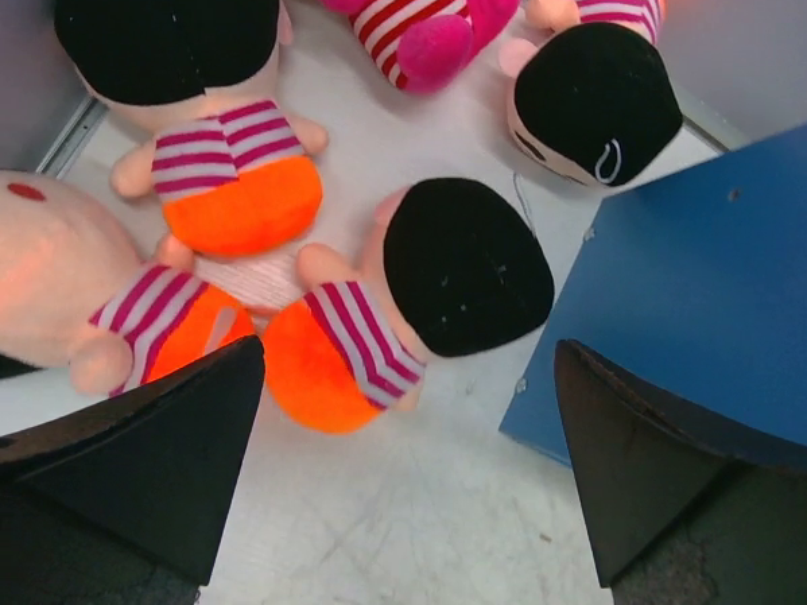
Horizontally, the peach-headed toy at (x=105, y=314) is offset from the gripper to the left.
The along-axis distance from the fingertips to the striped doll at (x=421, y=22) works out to 0.228 m.
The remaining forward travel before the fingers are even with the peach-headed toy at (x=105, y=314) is 0.057 m.
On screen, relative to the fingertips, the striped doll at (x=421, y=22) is higher.
